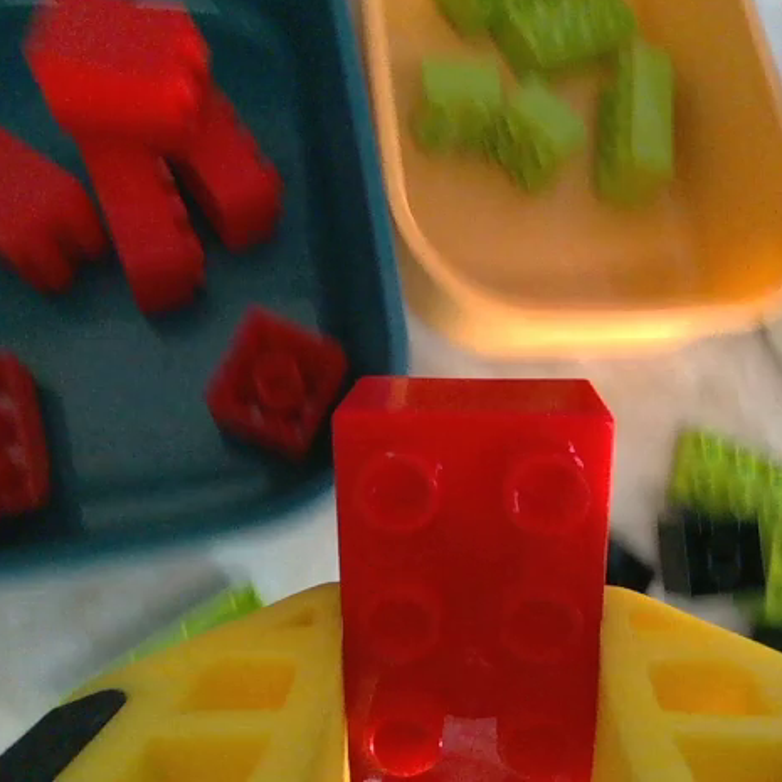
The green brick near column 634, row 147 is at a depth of 27 centimeters.
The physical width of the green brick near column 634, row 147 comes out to 3 centimeters.
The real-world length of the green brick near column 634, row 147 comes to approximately 7 centimeters.
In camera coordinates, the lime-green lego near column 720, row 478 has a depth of 26 centimeters.
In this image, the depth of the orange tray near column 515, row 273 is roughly 28 centimeters.
